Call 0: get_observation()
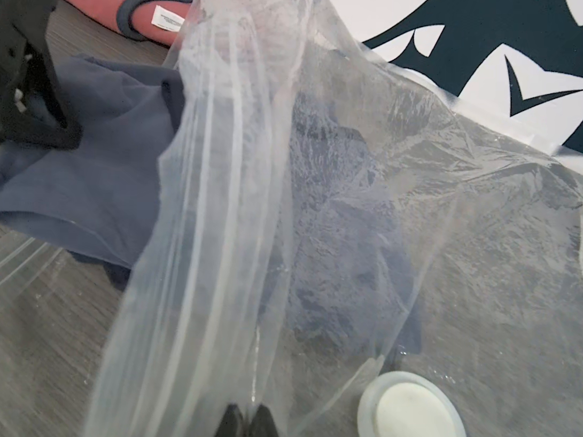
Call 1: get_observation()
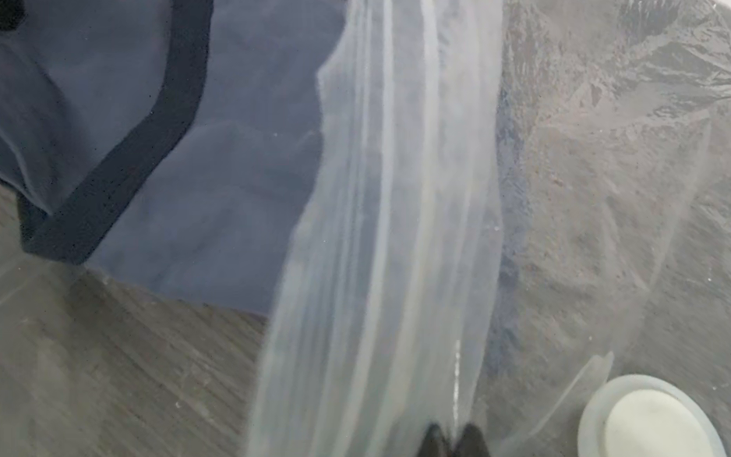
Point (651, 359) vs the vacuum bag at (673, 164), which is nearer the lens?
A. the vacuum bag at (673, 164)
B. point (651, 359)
B. point (651, 359)
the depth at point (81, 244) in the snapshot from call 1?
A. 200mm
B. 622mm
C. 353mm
A. 200mm
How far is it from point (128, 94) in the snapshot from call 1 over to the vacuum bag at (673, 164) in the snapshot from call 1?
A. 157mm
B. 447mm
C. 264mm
C. 264mm
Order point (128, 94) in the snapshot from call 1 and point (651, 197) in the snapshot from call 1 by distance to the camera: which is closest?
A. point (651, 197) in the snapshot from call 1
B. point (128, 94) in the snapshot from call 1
B. point (128, 94) in the snapshot from call 1
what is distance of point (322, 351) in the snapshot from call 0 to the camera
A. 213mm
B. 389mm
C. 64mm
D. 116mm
A. 213mm
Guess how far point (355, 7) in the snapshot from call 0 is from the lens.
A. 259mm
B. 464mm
B. 464mm
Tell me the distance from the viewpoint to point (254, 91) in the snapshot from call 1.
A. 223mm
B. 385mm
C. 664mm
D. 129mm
A. 223mm
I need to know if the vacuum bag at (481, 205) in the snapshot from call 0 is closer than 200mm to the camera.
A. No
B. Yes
A. No
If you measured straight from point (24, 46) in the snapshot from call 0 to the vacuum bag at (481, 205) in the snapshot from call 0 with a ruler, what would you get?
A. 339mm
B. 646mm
A. 339mm
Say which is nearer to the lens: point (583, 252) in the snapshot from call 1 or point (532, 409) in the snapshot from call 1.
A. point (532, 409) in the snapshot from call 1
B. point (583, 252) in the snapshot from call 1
A. point (532, 409) in the snapshot from call 1
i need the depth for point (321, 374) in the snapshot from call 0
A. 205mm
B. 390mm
A. 205mm
